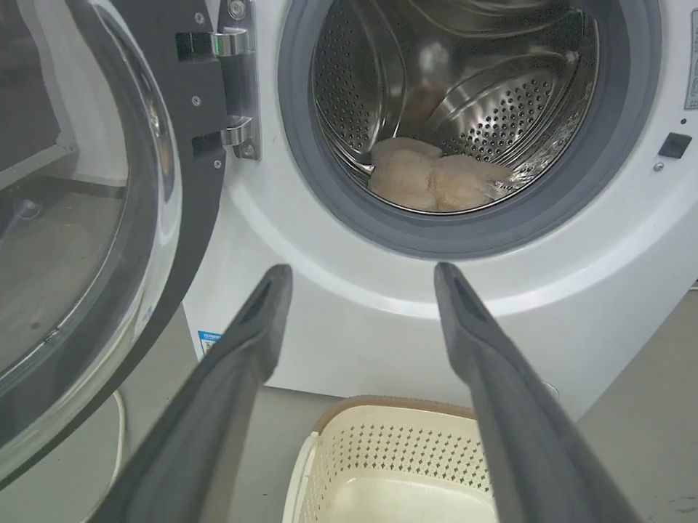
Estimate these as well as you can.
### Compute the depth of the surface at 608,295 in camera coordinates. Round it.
Roughly 38 cm.

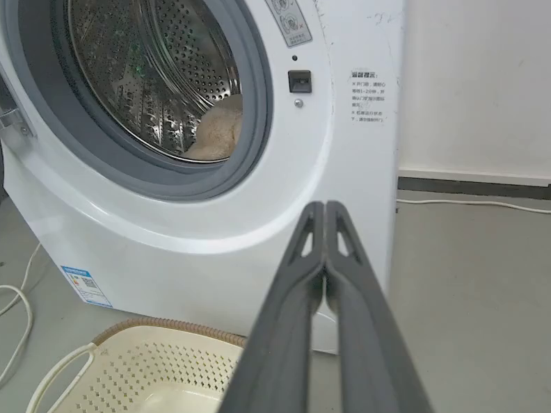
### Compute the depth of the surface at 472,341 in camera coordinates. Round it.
Roughly 57 cm.

